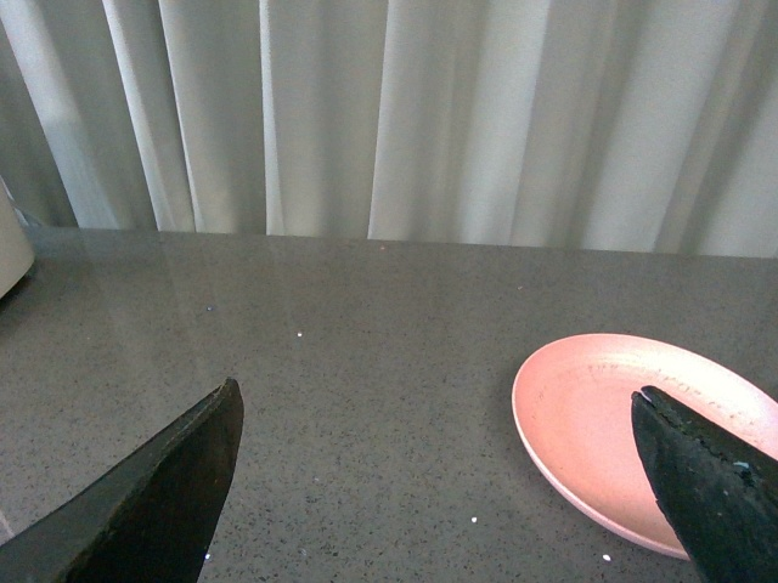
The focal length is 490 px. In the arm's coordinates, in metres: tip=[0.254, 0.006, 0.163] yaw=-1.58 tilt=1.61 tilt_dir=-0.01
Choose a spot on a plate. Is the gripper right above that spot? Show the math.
Plate: at (585, 413)
Where the gripper would land: below the image
Offset right in the image ≈ 0.170 m
Offset up in the image ≈ 0.248 m
Image right, in the arm's axes = (cos(yaw), sin(yaw)) = (cos(-1.58), sin(-1.58)) = (-0.009, -1.000)
Image up, in the arm's axes = (-sin(yaw), cos(yaw)) = (1.000, -0.009)
Move = offset right × image right + offset up × image up = 0.170 × (-0.009, -1.000) + 0.248 × (1.000, -0.009) = (0.246, -0.172) m
Goal = tip + move = (0.254, 0.006) + (0.246, -0.172) = (0.500, -0.166) m
Distance to move = √(0.246² + (-0.172)²) = 0.300 m
Lined up (within 0.02 m)? 0.300 ≥ 0.02, so no
